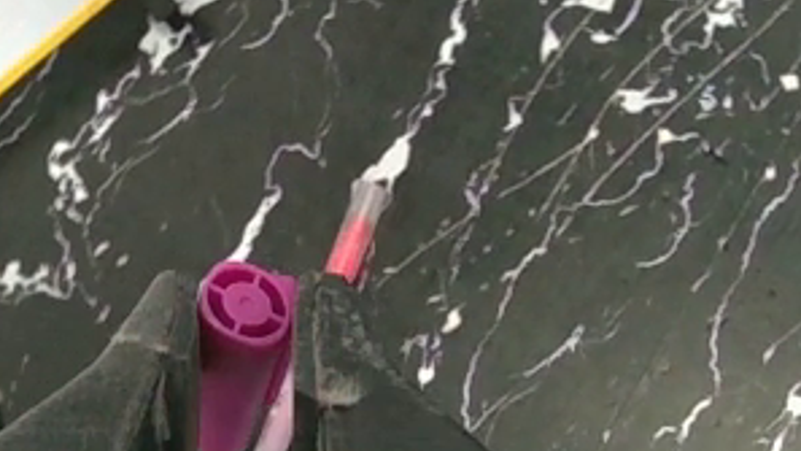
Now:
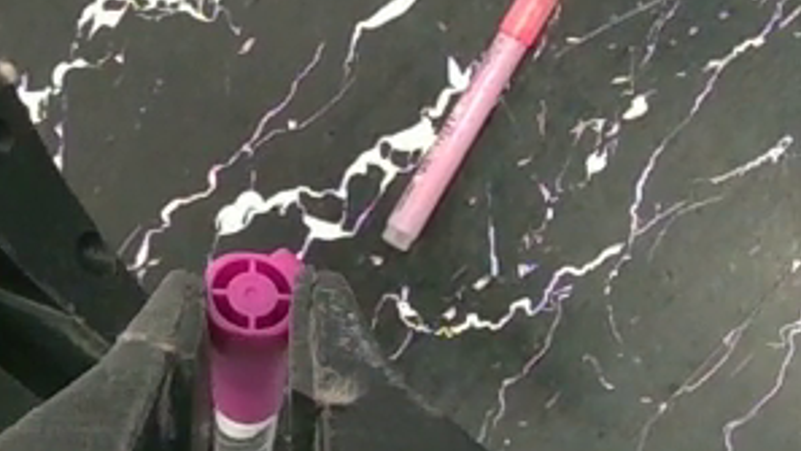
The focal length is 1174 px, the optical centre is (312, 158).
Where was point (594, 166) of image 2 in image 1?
[425, 377]
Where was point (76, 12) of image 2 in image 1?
out of view
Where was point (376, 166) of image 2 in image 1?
hidden
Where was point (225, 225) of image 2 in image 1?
out of view
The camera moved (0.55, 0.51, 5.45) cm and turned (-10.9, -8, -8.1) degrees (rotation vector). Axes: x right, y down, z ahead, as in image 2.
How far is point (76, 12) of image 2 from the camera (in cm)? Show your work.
Same point in image 1: out of view, so can't triangulate
Estimated depth ≈ 48.0 cm
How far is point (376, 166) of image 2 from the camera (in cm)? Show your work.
Same point in image 1: hidden, so can't triangulate
Estimated depth ≈ 41.5 cm
